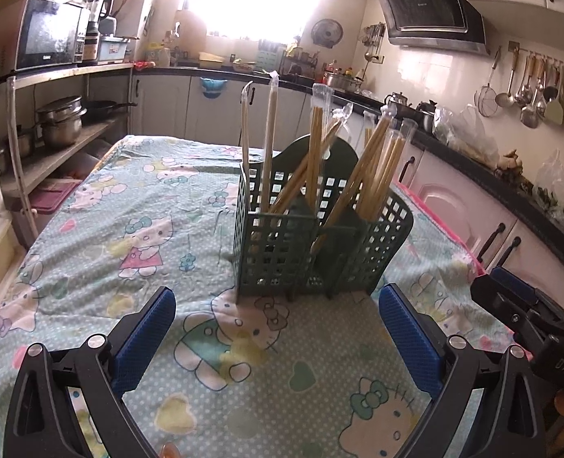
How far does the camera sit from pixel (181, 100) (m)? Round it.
1.45
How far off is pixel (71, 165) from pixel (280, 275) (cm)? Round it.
136
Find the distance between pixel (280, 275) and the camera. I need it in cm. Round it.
25
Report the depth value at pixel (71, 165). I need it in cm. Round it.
94
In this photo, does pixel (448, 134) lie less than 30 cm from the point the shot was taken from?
No.
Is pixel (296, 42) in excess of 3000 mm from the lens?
No.
